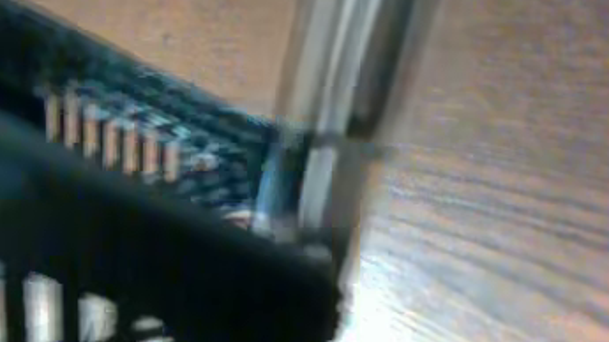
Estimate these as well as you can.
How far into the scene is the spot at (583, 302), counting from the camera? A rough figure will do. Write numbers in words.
Fifteen centimetres.

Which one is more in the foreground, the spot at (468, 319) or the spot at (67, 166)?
The spot at (67, 166).

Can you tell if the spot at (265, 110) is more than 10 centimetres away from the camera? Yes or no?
Yes.

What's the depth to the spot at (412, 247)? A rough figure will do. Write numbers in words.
Nineteen centimetres.

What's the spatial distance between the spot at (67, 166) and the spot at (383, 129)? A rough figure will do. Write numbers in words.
Sixteen centimetres.

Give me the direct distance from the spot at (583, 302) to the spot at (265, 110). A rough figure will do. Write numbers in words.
Thirteen centimetres.

